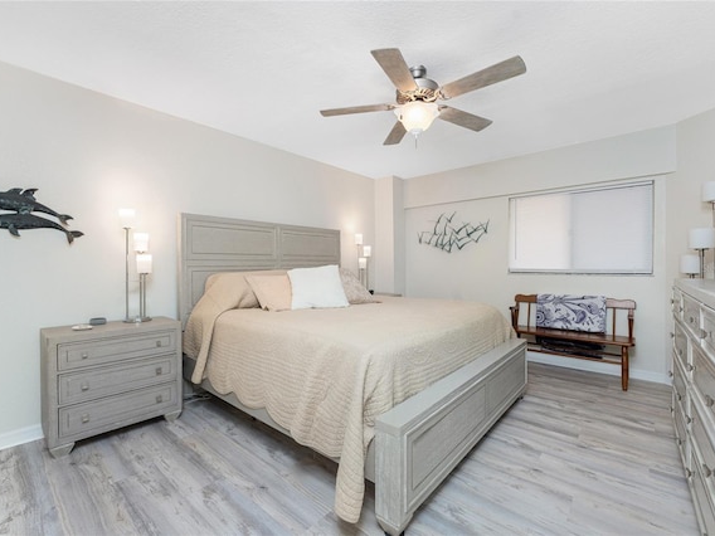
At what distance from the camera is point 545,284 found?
13.3 feet

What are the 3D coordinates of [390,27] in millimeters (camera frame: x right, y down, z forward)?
(173, -1293, 1837)

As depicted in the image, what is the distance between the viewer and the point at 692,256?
2.94 m

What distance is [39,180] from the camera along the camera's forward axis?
7.28ft

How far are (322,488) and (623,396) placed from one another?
280 centimetres

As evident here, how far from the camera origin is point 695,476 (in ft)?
5.20

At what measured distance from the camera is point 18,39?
6.17 ft

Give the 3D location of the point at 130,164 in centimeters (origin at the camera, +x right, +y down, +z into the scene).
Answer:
(-182, -83, 264)

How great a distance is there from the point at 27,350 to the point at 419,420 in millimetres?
2567

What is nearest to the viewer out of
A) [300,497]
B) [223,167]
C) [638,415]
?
[300,497]

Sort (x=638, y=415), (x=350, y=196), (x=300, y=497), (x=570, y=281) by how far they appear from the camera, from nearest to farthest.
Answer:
(x=300, y=497) < (x=638, y=415) < (x=570, y=281) < (x=350, y=196)

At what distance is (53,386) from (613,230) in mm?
4969

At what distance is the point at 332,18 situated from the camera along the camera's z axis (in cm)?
177

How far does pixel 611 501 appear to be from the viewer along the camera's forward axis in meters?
1.73

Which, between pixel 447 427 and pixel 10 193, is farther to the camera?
pixel 10 193

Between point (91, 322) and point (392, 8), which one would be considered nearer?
point (392, 8)

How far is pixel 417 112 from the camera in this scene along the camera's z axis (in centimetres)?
212

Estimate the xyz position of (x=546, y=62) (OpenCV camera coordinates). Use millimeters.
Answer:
(1183, -1294, 2196)

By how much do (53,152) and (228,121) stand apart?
4.30 feet

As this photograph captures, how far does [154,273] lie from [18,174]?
1068 millimetres

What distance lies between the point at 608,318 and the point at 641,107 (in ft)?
6.70

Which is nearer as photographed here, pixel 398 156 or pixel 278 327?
pixel 278 327

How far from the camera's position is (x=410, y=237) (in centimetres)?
522
